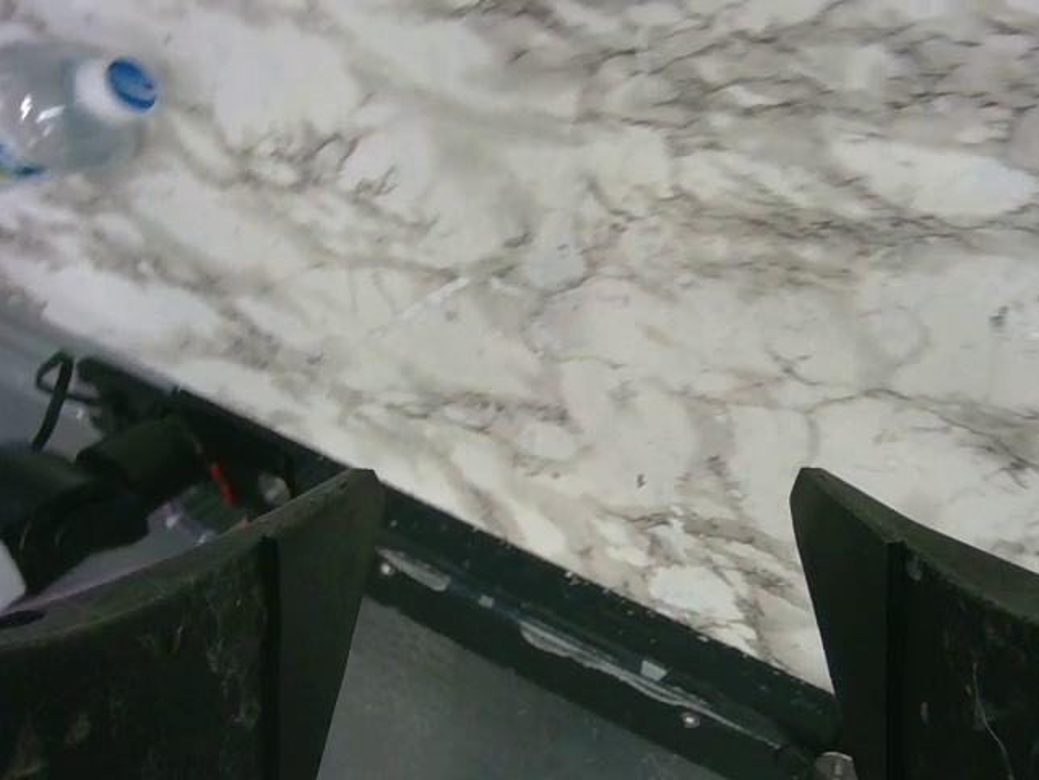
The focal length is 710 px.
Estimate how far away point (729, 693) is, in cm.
45.1
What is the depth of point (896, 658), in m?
0.099
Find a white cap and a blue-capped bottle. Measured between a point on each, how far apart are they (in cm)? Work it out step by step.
White cap: at (114, 82), depth ≈ 34.4 cm
Blue-capped bottle: at (33, 112), depth ≈ 35.0 cm
Offset across the image ≈ 4.7 cm
Depth offset = 35.0 − 34.4 = 0.6 cm
Distance = √(offset across the image² + depth offset²) = √(4.7² + 0.6²) = 4.7 cm
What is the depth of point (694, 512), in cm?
38.9
